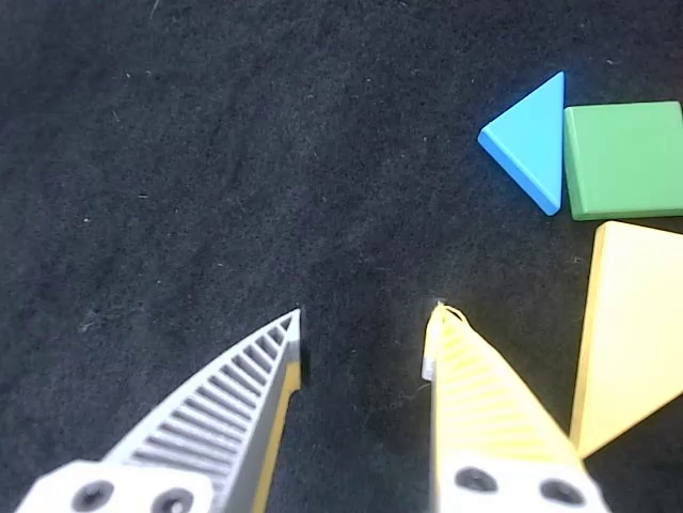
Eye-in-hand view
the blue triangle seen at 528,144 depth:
14.8 cm
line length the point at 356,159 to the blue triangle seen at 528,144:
5.3 cm
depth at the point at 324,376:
14.4 cm
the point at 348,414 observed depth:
14.1 cm
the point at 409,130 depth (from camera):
15.9 cm
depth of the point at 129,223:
16.0 cm
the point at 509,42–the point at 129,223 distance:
14.1 cm
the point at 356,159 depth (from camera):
15.9 cm
